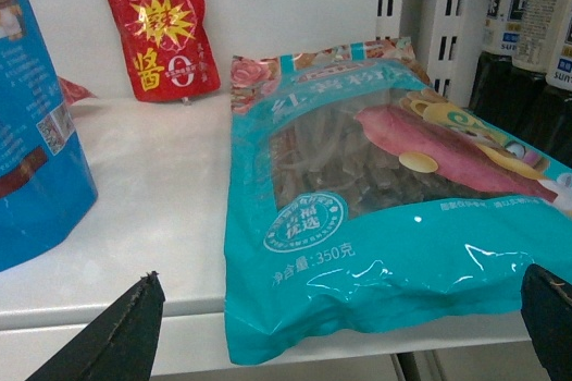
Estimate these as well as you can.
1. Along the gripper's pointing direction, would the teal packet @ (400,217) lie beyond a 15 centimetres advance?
No.
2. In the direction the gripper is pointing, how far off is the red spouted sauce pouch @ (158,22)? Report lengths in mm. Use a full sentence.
The approach-axis offset between the TCP and the red spouted sauce pouch @ (158,22) is 390 millimetres.
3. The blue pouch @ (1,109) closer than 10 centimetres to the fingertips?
No.
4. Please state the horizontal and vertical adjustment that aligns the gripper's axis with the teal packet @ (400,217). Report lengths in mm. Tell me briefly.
Move the gripper 37 millimetres right and 38 millimetres down.
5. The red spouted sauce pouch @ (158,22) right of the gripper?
No.
